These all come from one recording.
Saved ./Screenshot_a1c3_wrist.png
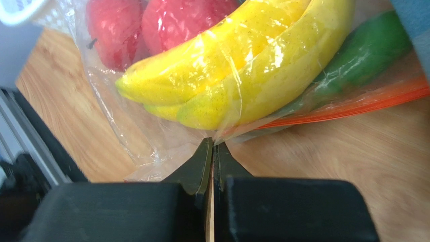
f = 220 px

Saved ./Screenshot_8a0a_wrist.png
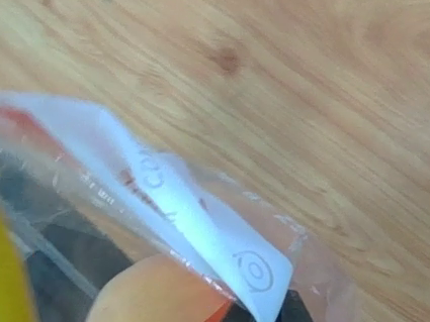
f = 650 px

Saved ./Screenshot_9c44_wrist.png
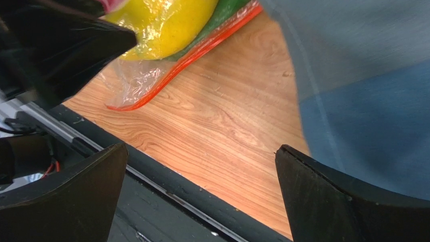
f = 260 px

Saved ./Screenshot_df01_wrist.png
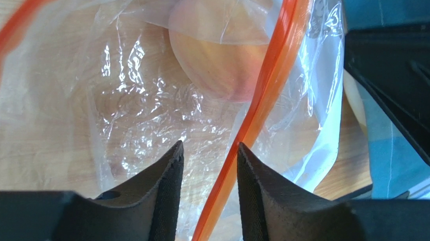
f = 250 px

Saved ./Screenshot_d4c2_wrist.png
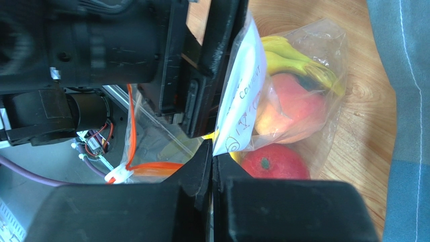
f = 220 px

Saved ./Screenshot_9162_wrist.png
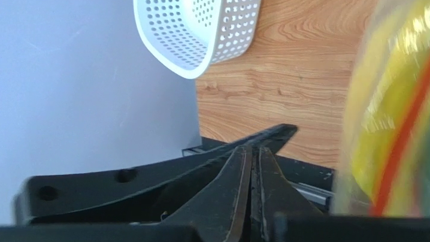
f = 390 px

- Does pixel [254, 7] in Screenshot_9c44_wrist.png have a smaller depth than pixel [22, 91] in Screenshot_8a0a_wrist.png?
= Yes
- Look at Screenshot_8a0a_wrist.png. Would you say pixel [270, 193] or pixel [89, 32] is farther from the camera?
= pixel [89, 32]
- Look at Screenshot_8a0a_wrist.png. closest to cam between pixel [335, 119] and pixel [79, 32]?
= pixel [335, 119]
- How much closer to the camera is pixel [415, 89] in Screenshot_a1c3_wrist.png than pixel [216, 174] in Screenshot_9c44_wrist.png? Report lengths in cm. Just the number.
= 16.3
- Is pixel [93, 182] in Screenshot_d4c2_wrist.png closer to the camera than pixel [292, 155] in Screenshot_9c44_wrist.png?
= No
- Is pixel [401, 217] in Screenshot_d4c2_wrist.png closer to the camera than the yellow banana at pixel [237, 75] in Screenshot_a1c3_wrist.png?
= No
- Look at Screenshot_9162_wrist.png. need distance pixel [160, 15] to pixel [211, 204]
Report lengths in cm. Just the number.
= 59.1
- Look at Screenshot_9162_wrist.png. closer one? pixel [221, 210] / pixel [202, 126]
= pixel [221, 210]
